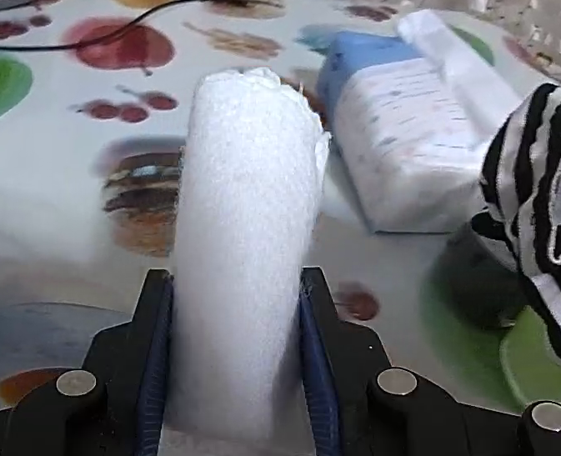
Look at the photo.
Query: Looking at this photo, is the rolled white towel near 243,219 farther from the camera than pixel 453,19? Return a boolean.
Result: false
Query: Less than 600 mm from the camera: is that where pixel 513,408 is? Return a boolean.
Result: true
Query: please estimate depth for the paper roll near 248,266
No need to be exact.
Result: 11 cm from the camera.
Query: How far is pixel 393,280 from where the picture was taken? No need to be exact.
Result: It's about 28 cm away.
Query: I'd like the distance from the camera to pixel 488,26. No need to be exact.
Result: The depth is 58 cm.
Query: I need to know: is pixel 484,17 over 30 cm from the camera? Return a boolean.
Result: true
